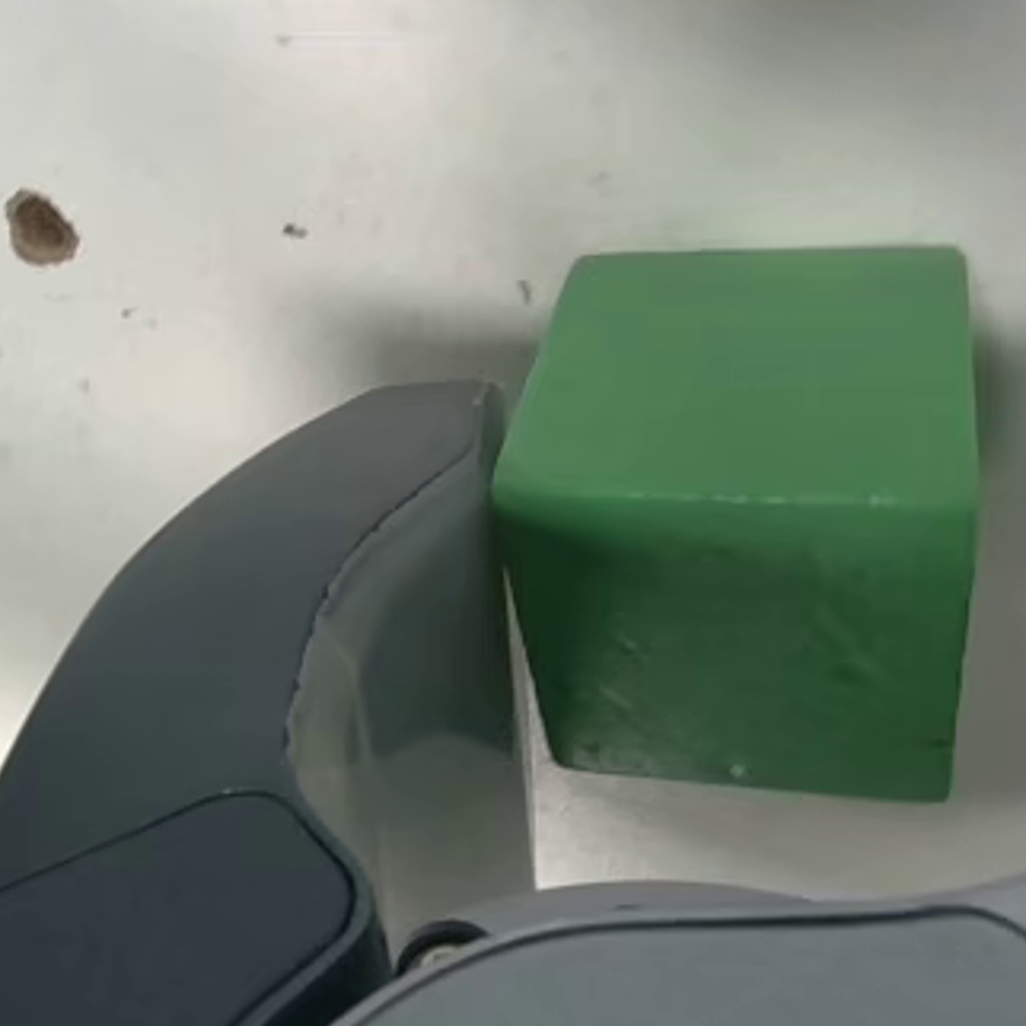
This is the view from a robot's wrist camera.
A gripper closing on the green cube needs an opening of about 38mm.
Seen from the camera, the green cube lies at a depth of 100mm.
